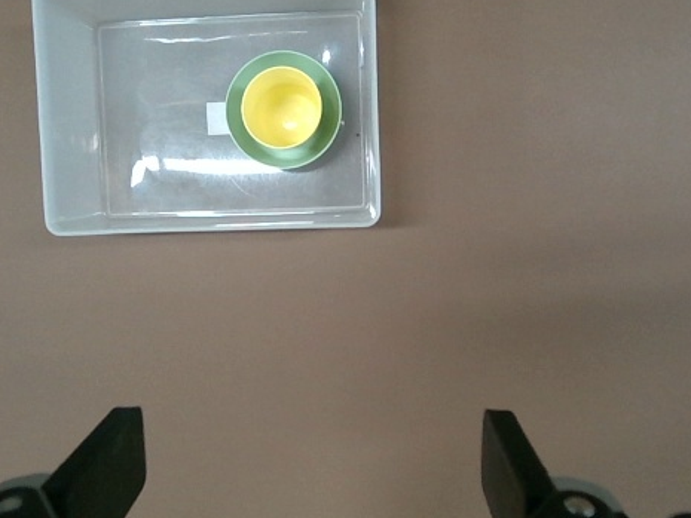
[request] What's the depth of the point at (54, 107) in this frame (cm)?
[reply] ~56 cm
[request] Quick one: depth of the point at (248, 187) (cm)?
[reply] ~64 cm
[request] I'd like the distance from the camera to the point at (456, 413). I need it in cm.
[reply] ~65 cm
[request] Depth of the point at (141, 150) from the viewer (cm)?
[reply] ~64 cm
